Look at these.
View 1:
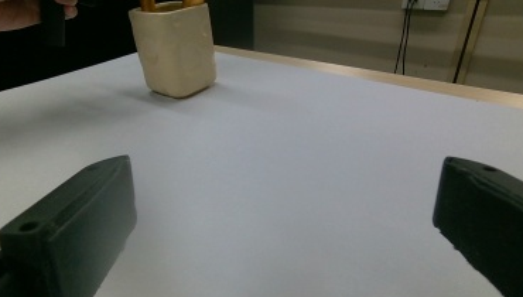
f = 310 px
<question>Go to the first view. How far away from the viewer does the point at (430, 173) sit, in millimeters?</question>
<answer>248 mm</answer>
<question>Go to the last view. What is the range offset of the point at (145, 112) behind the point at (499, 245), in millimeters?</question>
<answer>307 mm</answer>
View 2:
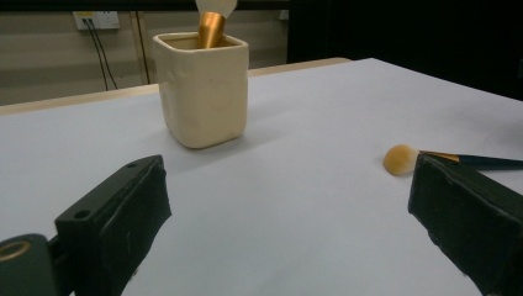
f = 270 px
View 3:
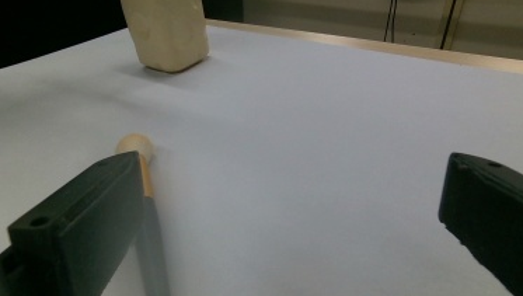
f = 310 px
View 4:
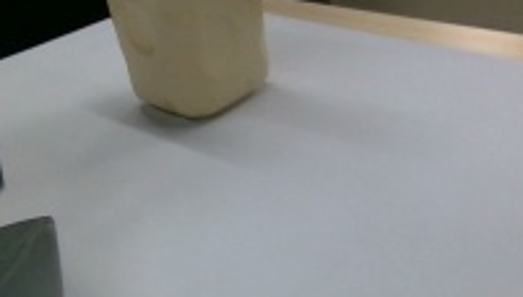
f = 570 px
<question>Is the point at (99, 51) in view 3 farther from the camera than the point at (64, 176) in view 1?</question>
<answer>Yes</answer>
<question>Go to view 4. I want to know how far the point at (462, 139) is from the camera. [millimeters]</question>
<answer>323 mm</answer>
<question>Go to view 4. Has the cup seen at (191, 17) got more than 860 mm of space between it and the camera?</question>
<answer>No</answer>
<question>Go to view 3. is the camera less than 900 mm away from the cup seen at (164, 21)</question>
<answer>Yes</answer>
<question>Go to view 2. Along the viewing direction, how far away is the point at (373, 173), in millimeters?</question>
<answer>284 mm</answer>
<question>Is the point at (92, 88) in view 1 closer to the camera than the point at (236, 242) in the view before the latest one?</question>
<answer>No</answer>
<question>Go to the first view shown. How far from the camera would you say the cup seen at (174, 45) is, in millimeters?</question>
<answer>365 mm</answer>
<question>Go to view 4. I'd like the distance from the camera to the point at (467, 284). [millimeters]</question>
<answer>225 mm</answer>
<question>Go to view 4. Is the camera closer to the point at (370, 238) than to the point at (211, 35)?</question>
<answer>Yes</answer>
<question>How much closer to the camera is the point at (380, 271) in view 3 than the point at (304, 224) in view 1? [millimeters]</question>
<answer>44 mm</answer>
